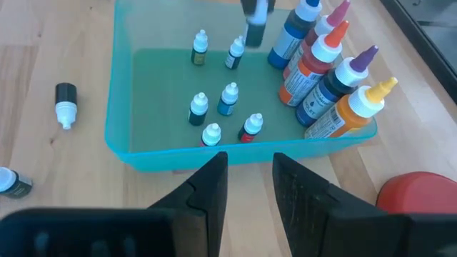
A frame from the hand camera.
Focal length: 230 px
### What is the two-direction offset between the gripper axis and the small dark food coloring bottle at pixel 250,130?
right by 13 mm; down by 32 mm

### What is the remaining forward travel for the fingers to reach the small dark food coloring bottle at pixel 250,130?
129 mm

